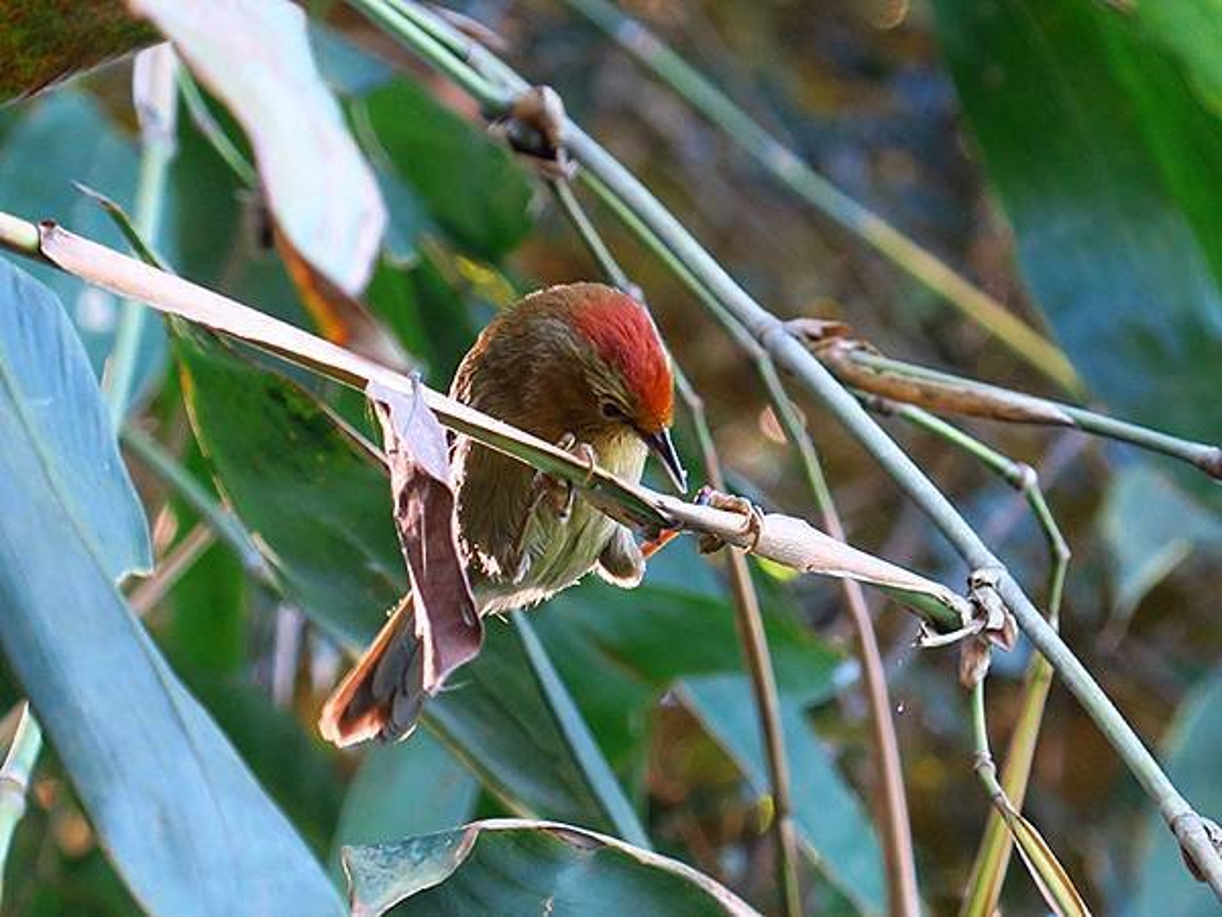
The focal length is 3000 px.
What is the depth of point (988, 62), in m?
0.722
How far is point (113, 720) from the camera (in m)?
0.430
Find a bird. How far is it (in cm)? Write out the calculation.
Position in the image: (518, 508)
Edge pixels: (351, 744), (636, 300)
Apparent size = √((636 − 351)² + (744 − 300)²) = 528 px
Physical size ≈ 9.6 cm
Depth = focal length × physical size ÷ apparent size = 3000 × 9.6 ÷ 528 = 54.5 cm
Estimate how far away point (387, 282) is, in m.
0.725
